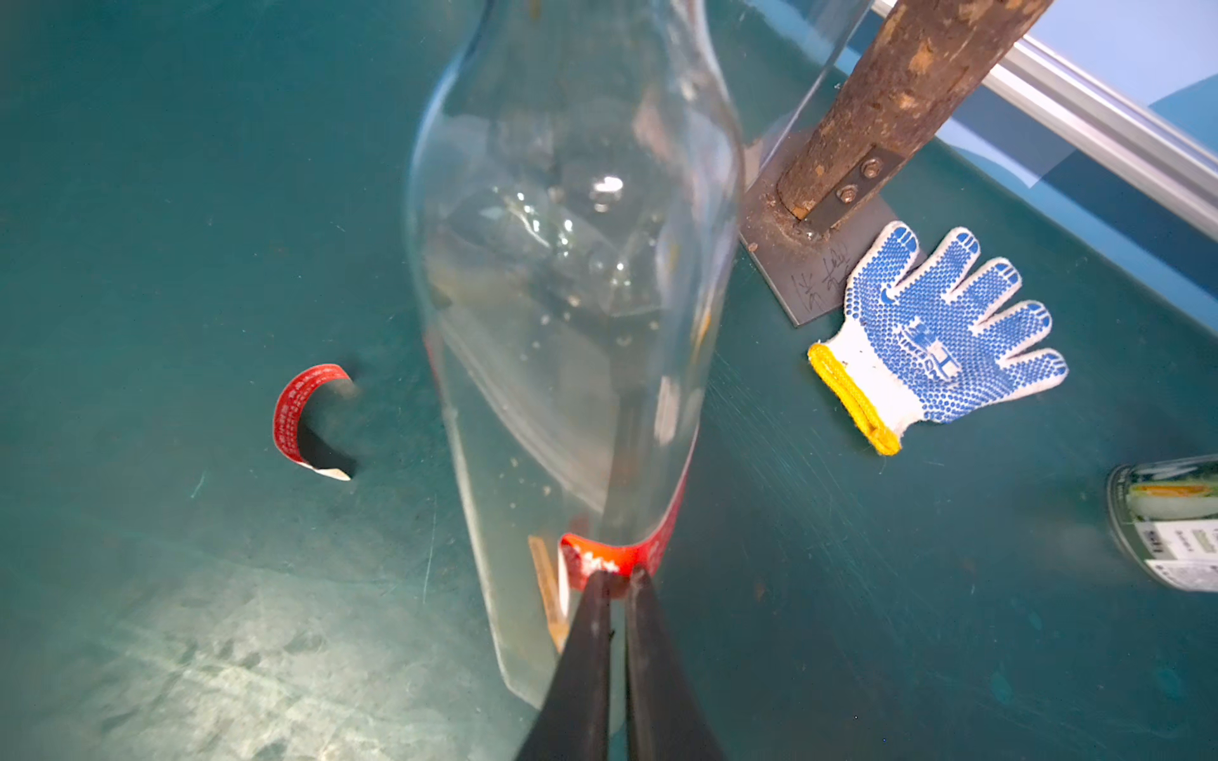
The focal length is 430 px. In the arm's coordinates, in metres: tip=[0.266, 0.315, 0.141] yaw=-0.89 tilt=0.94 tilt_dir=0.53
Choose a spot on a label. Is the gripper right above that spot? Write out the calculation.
Label: pixel (289, 408)
Where the gripper would land: (612, 598)
Error right in the picture ≈ -0.138 m
Error up in the picture ≈ 0.073 m
Picture right, in the arm's axes = (cos(yaw), sin(yaw)) = (cos(-0.89), sin(-0.89)) = (0.629, -0.777)
Picture up, in the arm's axes = (-sin(yaw), cos(yaw)) = (0.777, 0.629)
Move = error right × picture right + error up × picture up = -0.138 × (0.629, -0.777) + 0.073 × (0.777, 0.629) = (-0.030, 0.153) m
New position = tip + move = (0.266, 0.315) + (-0.030, 0.153) = (0.236, 0.468) m
Length of the move = √((-0.030)² + 0.153²) = 0.156 m
Lined up (within 0.02 m)? 0.156 ≥ 0.02, so no
